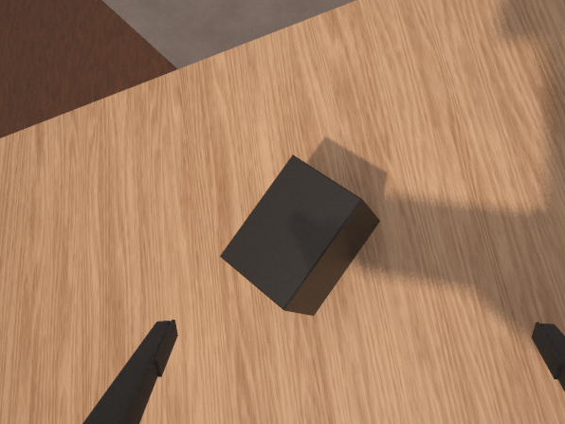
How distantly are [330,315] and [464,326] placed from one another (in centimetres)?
7.1

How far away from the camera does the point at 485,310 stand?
8.70 inches

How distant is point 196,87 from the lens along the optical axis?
0.336 m

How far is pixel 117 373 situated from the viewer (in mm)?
298

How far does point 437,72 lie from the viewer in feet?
0.870

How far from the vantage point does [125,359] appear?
0.298m

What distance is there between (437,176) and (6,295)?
314 mm

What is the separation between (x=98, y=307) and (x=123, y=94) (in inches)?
6.30

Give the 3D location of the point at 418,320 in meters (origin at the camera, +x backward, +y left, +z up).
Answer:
(-0.233, -0.071, -0.056)

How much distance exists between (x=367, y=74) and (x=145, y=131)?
16.6cm

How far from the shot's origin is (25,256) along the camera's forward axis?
0.357m

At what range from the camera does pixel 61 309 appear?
1.081ft

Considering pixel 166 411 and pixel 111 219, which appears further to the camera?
pixel 111 219

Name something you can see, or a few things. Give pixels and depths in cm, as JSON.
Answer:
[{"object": "box", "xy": [300, 238], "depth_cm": 22.4}]

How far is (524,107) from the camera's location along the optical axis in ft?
0.785

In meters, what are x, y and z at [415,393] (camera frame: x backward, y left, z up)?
(-0.224, -0.067, -0.090)
